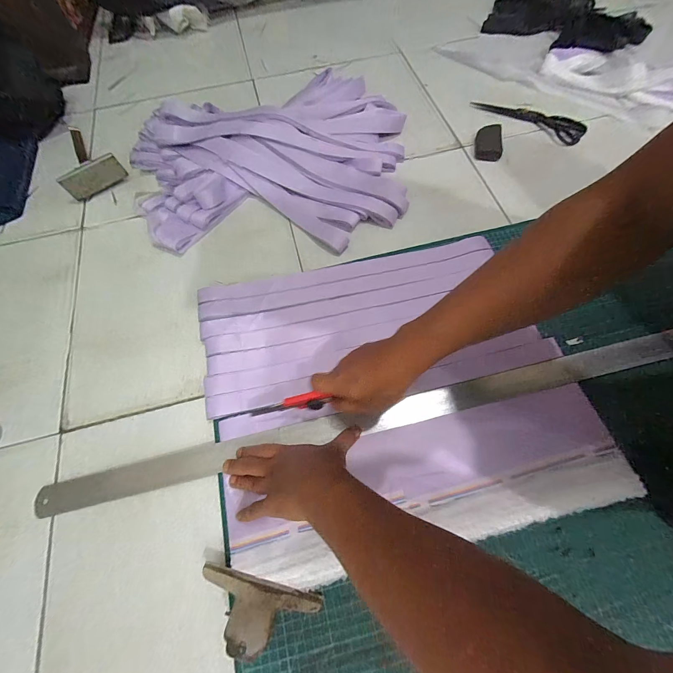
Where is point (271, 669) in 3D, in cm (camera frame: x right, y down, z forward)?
(-7.1, 36.2, 32.5)

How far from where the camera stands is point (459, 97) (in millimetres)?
685

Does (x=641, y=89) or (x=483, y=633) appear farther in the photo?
(x=641, y=89)

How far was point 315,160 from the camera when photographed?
0.585 metres

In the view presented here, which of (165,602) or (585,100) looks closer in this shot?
(165,602)

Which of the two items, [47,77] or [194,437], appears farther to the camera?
[47,77]

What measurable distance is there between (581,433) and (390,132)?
64.9 cm

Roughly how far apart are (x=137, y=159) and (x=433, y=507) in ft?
2.689

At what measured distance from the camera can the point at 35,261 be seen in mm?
542

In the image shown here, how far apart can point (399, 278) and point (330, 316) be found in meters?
0.135

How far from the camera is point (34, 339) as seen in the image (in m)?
0.493

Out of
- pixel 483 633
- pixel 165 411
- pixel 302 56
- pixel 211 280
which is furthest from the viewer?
pixel 302 56

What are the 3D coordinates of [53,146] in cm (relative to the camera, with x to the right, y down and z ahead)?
(-61.2, -40.9, 64.7)

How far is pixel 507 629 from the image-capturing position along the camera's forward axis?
0.536ft

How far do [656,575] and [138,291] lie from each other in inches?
31.67

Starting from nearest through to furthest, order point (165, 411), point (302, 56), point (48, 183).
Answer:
point (165, 411) < point (48, 183) < point (302, 56)

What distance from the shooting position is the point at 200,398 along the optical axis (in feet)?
1.455

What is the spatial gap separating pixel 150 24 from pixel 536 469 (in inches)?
52.42

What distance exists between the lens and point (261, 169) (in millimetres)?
575

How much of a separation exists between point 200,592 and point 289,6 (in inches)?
55.91

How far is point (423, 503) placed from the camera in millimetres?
371

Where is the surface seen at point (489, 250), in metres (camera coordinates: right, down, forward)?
(0.261, -0.147, 0.511)

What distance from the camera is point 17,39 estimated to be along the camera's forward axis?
0.631m
